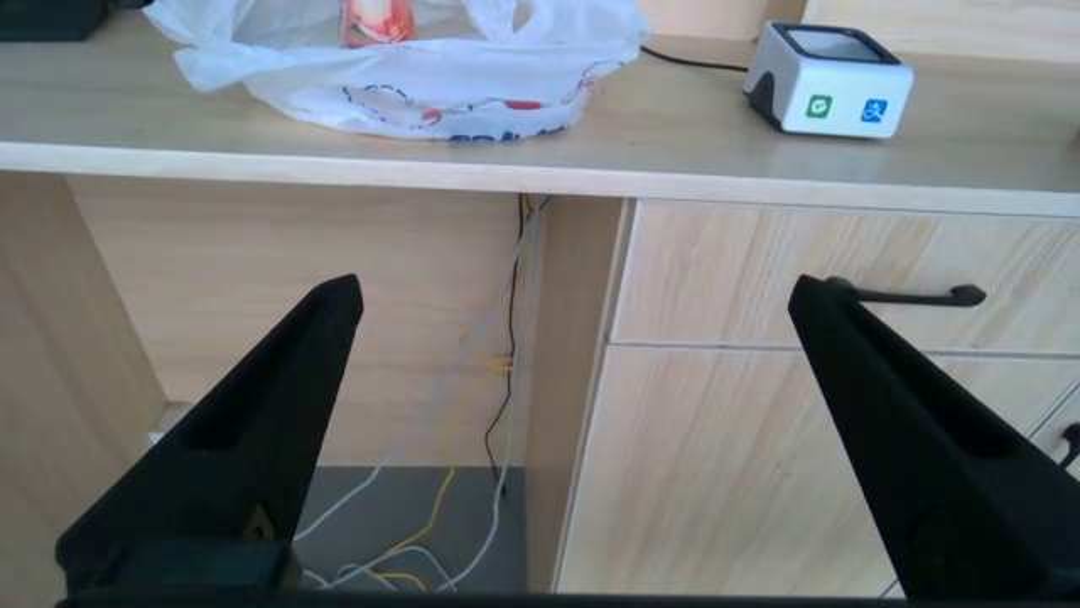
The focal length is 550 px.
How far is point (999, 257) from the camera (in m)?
0.426
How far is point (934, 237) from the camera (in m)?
0.410
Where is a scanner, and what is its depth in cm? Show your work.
Position in the image: (831, 76)
Edges: (746, 74), (912, 89)
Apparent size = √((912 - 746)² + (89 - 74)²) = 167 px
Real size ≈ 13.2 cm
Depth = focal length · real size / apparent size = 550 · 13.2 / 167 = 43.5 cm
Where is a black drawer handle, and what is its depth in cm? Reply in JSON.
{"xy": [913, 296], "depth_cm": 42.7}
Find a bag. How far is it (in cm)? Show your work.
Position in the image: (422, 85)
Edges: (181, 70), (613, 70)
Apparent size = 613 - 181 = 432 px
Real size ≈ 28.8 cm
Depth = focal length · real size / apparent size = 550 · 28.8 / 432 = 36.7 cm
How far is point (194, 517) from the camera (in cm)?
7.0
